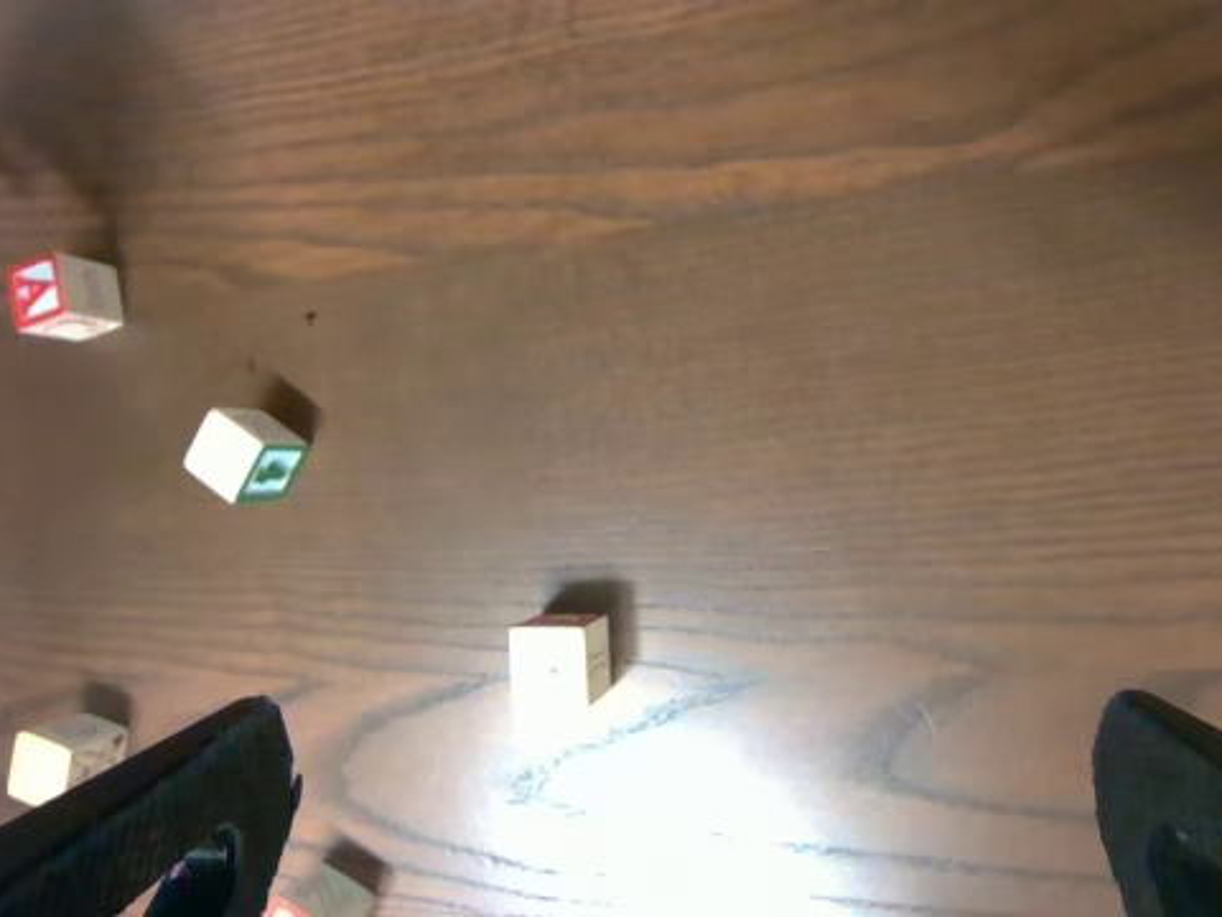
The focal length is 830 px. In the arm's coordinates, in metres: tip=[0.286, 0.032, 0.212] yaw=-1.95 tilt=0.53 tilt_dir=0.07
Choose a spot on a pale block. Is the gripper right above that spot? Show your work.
Pale block: pixel (67, 750)
Going straight down, the gripper lands at: (827, 573)
Error right in the image: about -0.329 m
Error up in the image: about -0.087 m
Image right, in the arm's axes = (cos(yaw), sin(yaw)) = (cos(-1.95), sin(-1.95)) = (-0.370, -0.929)
Image up, in the arm's axes = (-sin(yaw), cos(yaw)) = (0.929, -0.370)
Move = error right * image right + error up * image up = -0.329 * (-0.370, -0.929) + (-0.087) * (0.929, -0.370) = (0.041, 0.338) m
New position = tip + move = (0.286, 0.032) + (0.041, 0.338) = (0.327, 0.370) m
Distance to move = sqrt(0.041^2 + 0.338^2) = 0.340 m
Lined up (within 0.02 m)? 0.340 >= 0.02, so no
